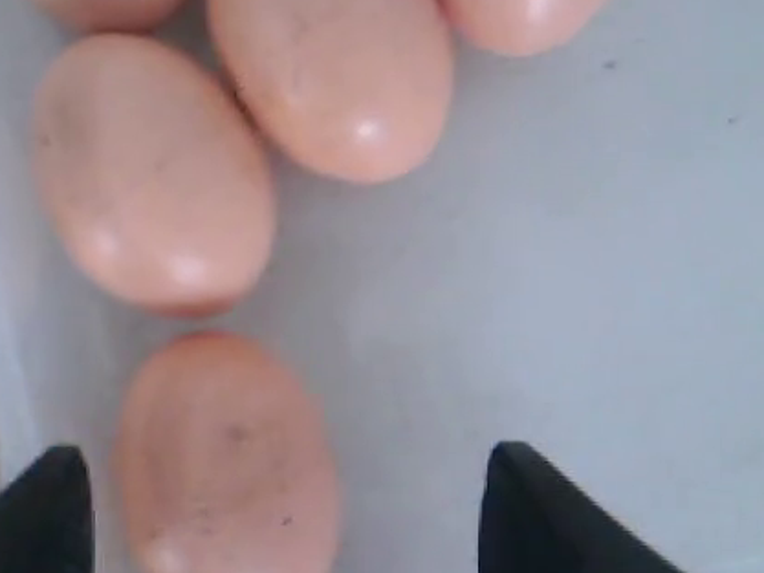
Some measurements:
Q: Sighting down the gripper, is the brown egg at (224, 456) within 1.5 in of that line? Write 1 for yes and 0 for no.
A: 1
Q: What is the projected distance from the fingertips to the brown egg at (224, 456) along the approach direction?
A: about 3.6 cm
